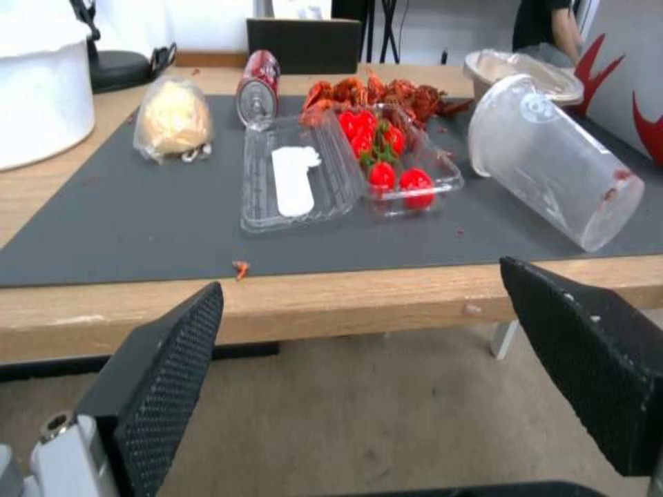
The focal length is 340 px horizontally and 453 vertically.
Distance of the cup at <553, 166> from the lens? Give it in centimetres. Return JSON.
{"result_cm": 29.8}
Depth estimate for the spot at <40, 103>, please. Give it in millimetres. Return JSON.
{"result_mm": 351}
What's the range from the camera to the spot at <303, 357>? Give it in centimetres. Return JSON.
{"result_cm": 119.6}
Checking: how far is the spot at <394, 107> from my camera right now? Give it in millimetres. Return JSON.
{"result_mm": 462}
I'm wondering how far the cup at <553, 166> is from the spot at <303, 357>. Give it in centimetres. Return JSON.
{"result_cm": 100.3}
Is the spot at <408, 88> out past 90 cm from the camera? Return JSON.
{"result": false}
